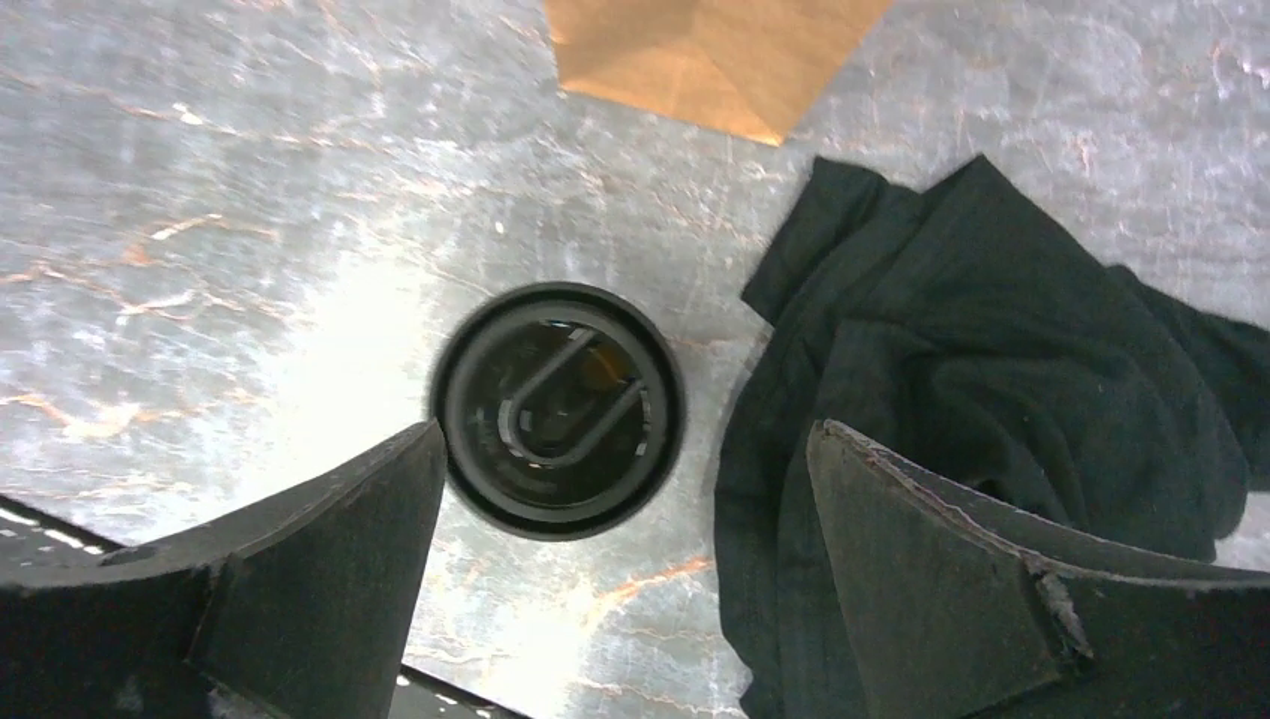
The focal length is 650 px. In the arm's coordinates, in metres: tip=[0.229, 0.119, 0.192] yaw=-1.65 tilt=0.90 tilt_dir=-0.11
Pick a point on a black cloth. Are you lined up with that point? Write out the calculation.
Black cloth: at (1061, 388)
Where the gripper would land if lowered vertically: (617, 415)
Error right in the image ≈ 0.191 m
Error up in the image ≈ 0.007 m
Image right, in the arm's axes = (cos(yaw), sin(yaw)) = (cos(-1.65), sin(-1.65)) = (-0.079, -0.997)
Image up, in the arm's axes = (-sin(yaw), cos(yaw)) = (0.997, -0.079)
Move = error right × image right + error up × image up = 0.191 × (-0.079, -0.997) + 0.007 × (0.997, -0.079) = (-0.008, -0.191) m
Goal = tip + move = (0.229, 0.119) + (-0.008, -0.191) = (0.221, -0.072) m
Distance to move = √((-0.008)² + (-0.191)²) = 0.191 m
Lined up (within 0.02 m)? 0.191 ≥ 0.02, so no
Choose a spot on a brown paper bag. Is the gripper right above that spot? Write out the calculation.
Brown paper bag: at (725, 63)
Where the gripper would land if lowered vertically: (617, 415)
Error right in the image ≈ 0.046 m
Error up in the image ≈ 0.144 m
Image right, in the arm's axes = (cos(yaw), sin(yaw)) = (cos(-1.65), sin(-1.65)) = (-0.079, -0.997)
Image up, in the arm's axes = (-sin(yaw), cos(yaw)) = (0.997, -0.079)
Move = error right × image right + error up × image up = 0.046 × (-0.079, -0.997) + 0.144 × (0.997, -0.079) = (0.140, -0.057) m
Goal = tip + move = (0.229, 0.119) + (0.140, -0.057) = (0.369, 0.062) m
Distance to move = √(0.140² + (-0.057)²) = 0.151 m
Lined up (within 0.02 m)? 0.151 ≥ 0.02, so no
